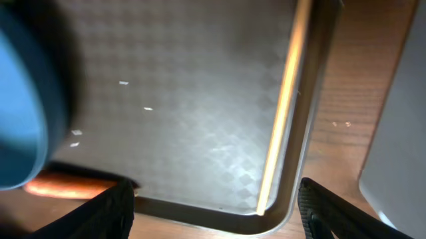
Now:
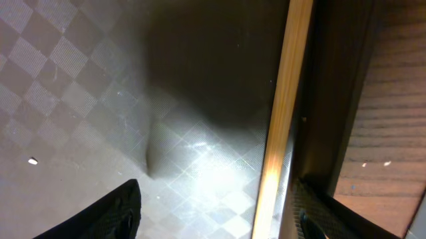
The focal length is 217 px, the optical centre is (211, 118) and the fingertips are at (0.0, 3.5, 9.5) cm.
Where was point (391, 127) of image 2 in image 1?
[349, 101]
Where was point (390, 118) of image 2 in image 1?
[348, 96]
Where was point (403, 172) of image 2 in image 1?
[358, 130]
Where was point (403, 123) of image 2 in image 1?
[357, 99]
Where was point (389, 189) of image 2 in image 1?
[350, 140]
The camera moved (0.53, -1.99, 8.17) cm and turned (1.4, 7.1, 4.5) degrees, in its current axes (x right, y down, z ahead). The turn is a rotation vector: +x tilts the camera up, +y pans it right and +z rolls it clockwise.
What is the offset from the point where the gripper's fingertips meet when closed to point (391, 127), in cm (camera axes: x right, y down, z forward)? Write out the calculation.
Same point in image 1: (349, 101)
Lens distortion: small
With the camera's turn undone = (349, 101) rotated by (-1.4, -7.1, -4.5) degrees = (312, 98)
Parallax in x = 312 - 391 = -79 px
Pixels from centre = 312 - 211 = 101 px
Depth = (focal length · move right - pixels from centre · move ahead) / parallax = (217 · 0.53 - 101 · 8.17) / (-79) = (115.01 - 825.17) / (-79) = -710.16 / (-79) = 9.0 cm
Right of the camera = (x - centre x) · depth / focal length = (391 - 211) · 9.0 / 217 = 7.5 cm
Down from the camera = (y - centre y) · depth / focal length = (127 - 118) · 9.0 / 217 = 0.4 cm
From the fingertips = (right, down, depth) - fingertips = (7.5, 0.4, 9.0) - (0.0, 3.5, 9.5) = (7.5, -3.1, -0.5) cm
Between the fingers? no
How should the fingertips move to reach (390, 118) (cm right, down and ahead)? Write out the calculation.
Same point in image 1: (348, 96)
Lens distortion: small
With the camera's turn undone = (348, 96) rotated by (-1.4, -7.1, -4.5) degrees = (311, 94)
Parallax in x = 311 - 390 = -79 px
Pixels from centre = 311 - 211 = 100 px
Depth = (focal length · move right - pixels from centre · move ahead) / parallax = (217 · 0.53 - 100 · 8.17) / (-79) = (115.01 - 817) / (-79) = -701.99 / (-79) = 8.9 cm
Right of the camera ≈ 7.5 cm
Down from the camera ≈ 0.0 cm
From the fingertips = (right, down, depth) - fingertips = (7.5, 0.0, 8.9) - (0.0, 3.5, 9.5) = (7.5, -3.5, -0.6) cm
Between the fingers? no
